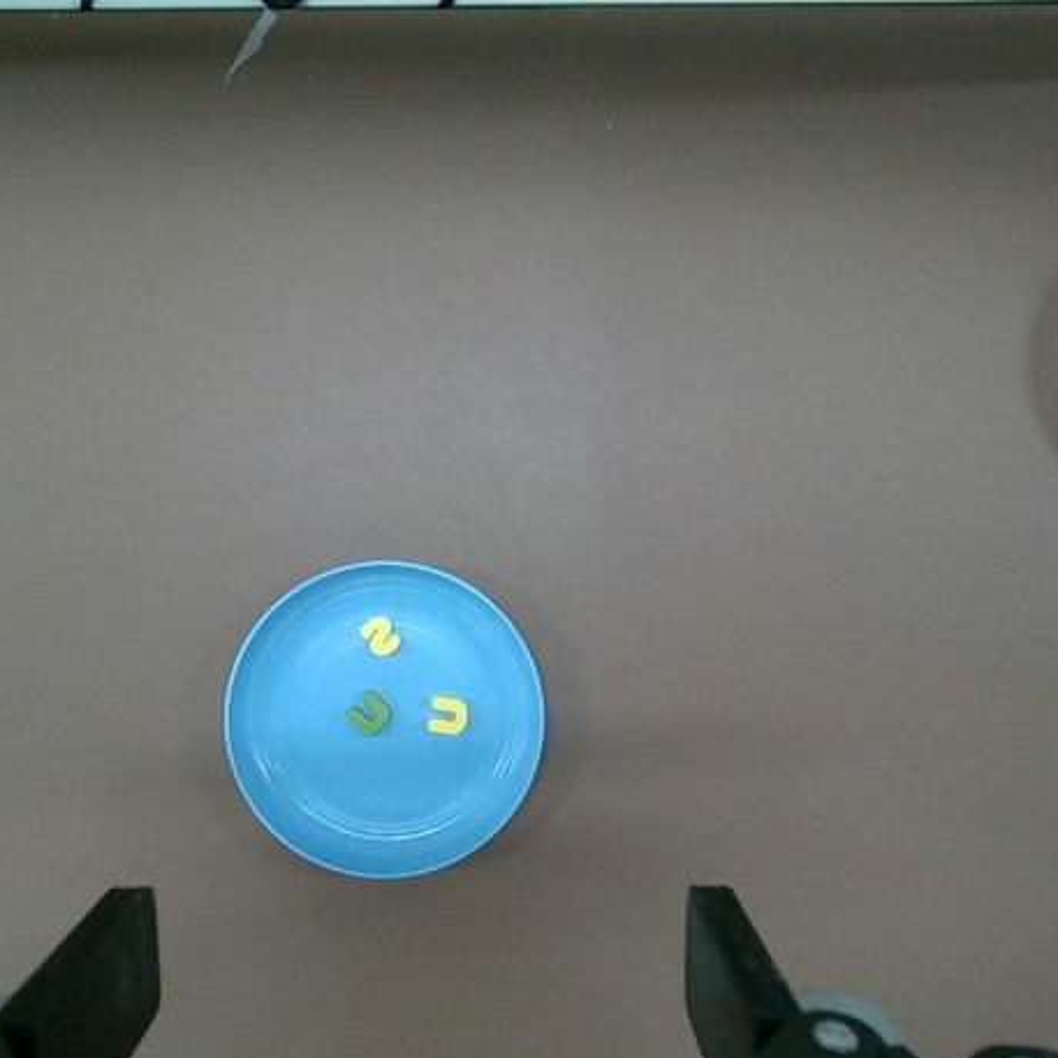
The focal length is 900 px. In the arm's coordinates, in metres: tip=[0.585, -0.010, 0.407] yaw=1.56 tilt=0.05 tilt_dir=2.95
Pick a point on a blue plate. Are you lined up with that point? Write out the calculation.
Blue plate: pixel (313, 788)
Spot straight below the gripper: (461, 638)
Gap right in the picture ≈ -0.096 m
Gap up in the picture ≈ -0.093 m
Picture right, in the arm's axes = (cos(yaw), sin(yaw)) = (cos(1.56), sin(1.56)) = (0.011, 1.000)
Picture up, in the arm's axes = (-sin(yaw), cos(yaw)) = (-1.000, 0.011)
Move = gap right * picture right + gap up * picture up = -0.096 * (0.011, 1.000) + (-0.093) * (-1.000, 0.011) = (0.092, -0.097) m
New position = tip + move = (0.585, -0.010) + (0.092, -0.097) = (0.677, -0.107) m
Distance to move = sqrt(0.092^2 + (-0.097)^2) = 0.134 m
Lined up (within 0.02 m)? 0.134 >= 0.02, so no
